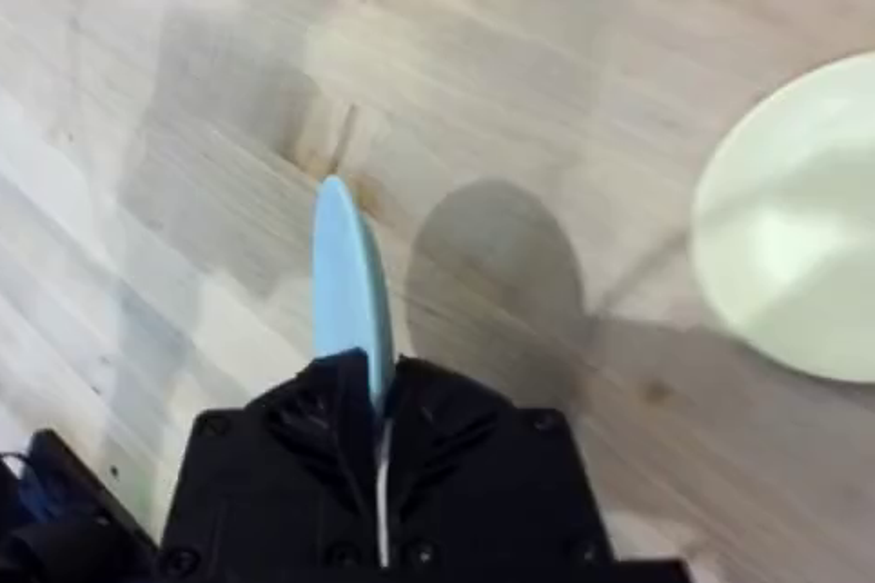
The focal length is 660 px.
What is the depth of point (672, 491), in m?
0.29
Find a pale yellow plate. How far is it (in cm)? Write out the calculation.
Location: (821, 202)
Edge pixels: (819, 69), (819, 375)
Size in pixels = 375 - 69 = 306 px
Real size ~ 11.0 cm
Distance = focal length * real size / size in pixels = 660 * 11.0 / 306 = 23.7 cm
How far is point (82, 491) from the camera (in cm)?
49.5
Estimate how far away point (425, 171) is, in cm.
32.9
